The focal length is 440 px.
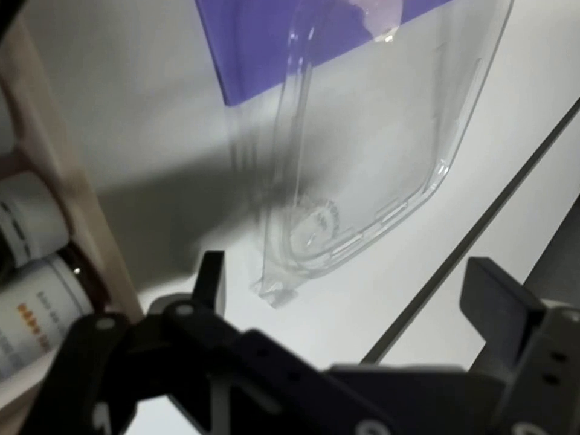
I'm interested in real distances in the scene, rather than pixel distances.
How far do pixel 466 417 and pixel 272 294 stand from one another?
130 millimetres

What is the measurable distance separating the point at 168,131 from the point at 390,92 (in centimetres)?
14.2

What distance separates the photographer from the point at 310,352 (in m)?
0.24

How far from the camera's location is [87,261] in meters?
0.11

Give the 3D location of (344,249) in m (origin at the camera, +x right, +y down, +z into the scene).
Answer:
(0.029, 0.018, 0.246)

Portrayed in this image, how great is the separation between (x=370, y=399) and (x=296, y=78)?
0.457 feet

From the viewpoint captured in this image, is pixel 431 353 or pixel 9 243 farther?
pixel 431 353

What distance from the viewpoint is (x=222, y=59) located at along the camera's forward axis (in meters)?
0.16

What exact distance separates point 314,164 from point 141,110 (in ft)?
0.30

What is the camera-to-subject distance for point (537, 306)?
5.15 inches

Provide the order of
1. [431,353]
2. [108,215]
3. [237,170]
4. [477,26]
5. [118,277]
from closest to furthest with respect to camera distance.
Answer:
1. [118,277]
2. [108,215]
3. [237,170]
4. [477,26]
5. [431,353]

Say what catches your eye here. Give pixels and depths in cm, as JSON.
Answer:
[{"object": "lid", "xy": [370, 139], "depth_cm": 24.2}]

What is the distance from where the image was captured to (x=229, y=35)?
0.16 m

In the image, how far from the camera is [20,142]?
0.338ft

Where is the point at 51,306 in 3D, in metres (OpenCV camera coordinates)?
(-0.060, 0.022, 0.108)

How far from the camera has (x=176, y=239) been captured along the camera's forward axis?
0.16m

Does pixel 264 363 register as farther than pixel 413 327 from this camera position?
No

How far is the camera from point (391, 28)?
9.18 inches
